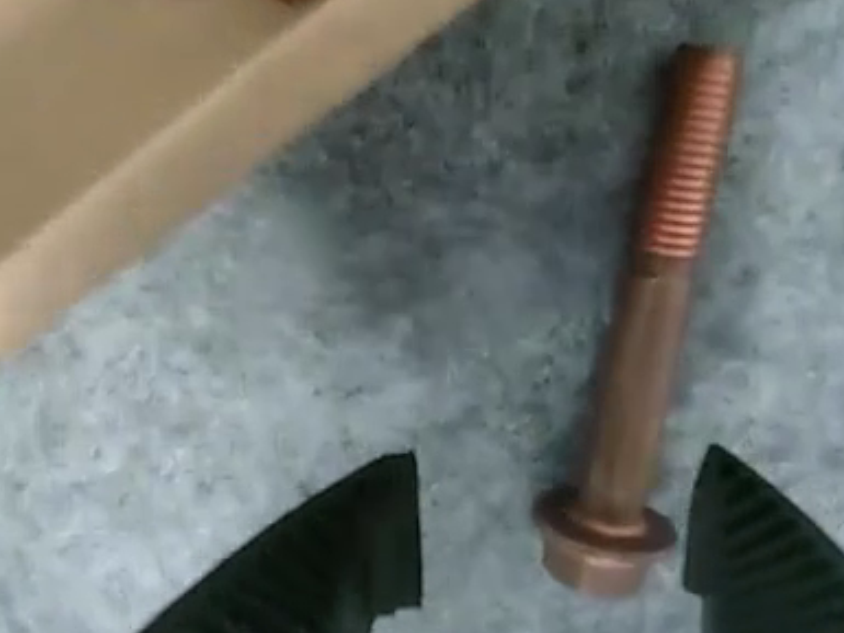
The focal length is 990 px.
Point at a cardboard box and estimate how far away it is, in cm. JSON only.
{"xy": [31, 73], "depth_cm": 13.1}
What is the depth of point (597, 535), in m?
0.136
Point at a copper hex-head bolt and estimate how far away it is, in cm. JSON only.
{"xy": [601, 531], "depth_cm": 13.6}
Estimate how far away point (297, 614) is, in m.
0.101
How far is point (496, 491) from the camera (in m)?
0.150
